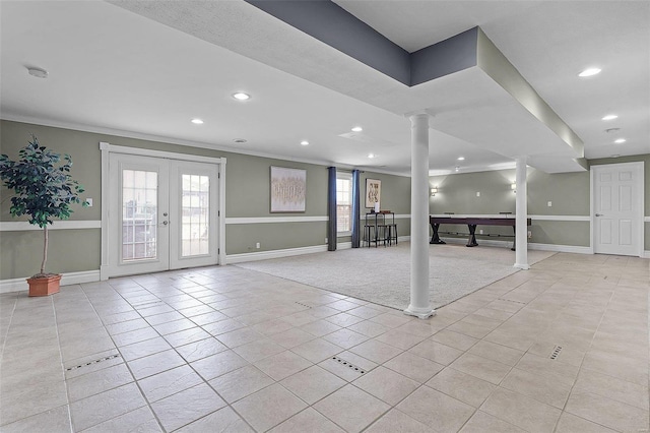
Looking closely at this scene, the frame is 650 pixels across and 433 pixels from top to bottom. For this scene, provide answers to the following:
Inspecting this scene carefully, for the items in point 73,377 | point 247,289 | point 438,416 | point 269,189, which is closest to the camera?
point 438,416

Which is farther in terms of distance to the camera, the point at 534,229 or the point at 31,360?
the point at 534,229

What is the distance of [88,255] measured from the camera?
4891 millimetres

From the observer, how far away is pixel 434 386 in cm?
200

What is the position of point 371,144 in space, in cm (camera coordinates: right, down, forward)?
(91, -141, 621)

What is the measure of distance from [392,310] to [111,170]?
4.83 m

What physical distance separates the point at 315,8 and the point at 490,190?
9.54m

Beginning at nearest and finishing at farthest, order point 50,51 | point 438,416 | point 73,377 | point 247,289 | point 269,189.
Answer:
1. point 438,416
2. point 73,377
3. point 50,51
4. point 247,289
5. point 269,189

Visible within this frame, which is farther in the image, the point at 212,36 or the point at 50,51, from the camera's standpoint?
the point at 50,51

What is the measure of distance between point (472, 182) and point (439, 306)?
7.75m

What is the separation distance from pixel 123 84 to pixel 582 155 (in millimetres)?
7361

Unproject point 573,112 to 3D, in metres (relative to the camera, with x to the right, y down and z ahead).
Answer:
(3.28, -1.37, 4.18)

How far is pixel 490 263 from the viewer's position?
6535 millimetres

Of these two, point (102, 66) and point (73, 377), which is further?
point (102, 66)

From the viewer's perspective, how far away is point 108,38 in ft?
7.85

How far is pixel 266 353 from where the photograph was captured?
8.08ft

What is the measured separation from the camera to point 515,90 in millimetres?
2859

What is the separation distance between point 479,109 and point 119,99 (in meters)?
3.96

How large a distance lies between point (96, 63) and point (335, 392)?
3319 millimetres

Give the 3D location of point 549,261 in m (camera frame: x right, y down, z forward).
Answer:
(4.84, 0.97, 6.80)

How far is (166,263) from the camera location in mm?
5730

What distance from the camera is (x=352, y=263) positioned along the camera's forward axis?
658 cm

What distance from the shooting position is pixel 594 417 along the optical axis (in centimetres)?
171
